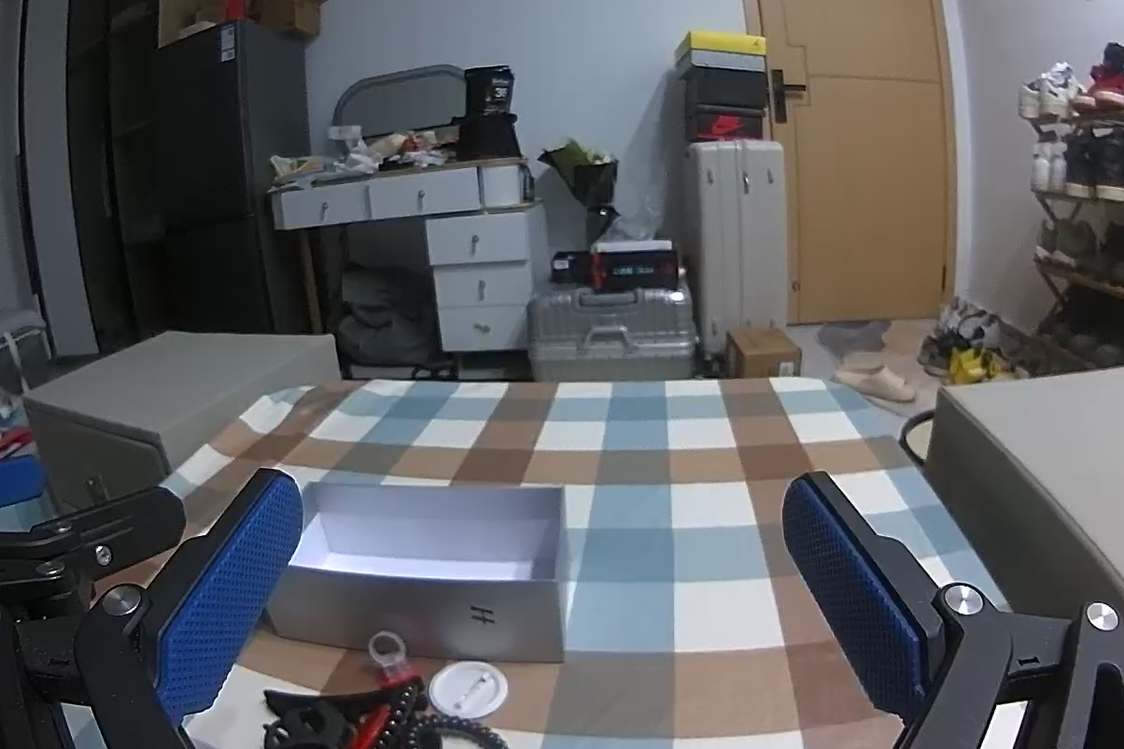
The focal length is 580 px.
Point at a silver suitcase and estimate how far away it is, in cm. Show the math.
Location: (584, 334)
Edges: (531, 336), (695, 331)
Apparent span = sqrt((695 - 531)^2 + (336 - 331)^2) = 164 px
True span: about 46.5 cm
Distance from the camera = focal length * true span / apparent span = 580 * 46.5 / 164 = 164.5 cm
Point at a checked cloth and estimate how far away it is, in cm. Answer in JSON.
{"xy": [704, 727], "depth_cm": 22.2}
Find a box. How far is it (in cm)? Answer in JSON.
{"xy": [475, 600], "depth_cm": 26.8}
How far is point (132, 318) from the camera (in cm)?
224.4
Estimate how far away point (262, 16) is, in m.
2.06
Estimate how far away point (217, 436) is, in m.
0.56
